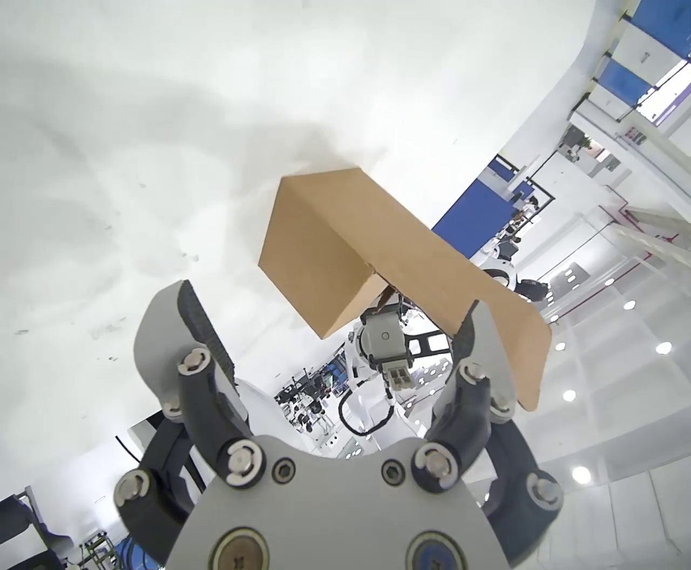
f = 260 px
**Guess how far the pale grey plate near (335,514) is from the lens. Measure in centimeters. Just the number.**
5.3

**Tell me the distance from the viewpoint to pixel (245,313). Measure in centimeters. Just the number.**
25.6

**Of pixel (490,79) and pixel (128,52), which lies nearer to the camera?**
pixel (128,52)

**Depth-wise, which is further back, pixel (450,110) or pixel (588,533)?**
pixel (588,533)

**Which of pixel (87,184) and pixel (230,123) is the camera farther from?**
pixel (230,123)

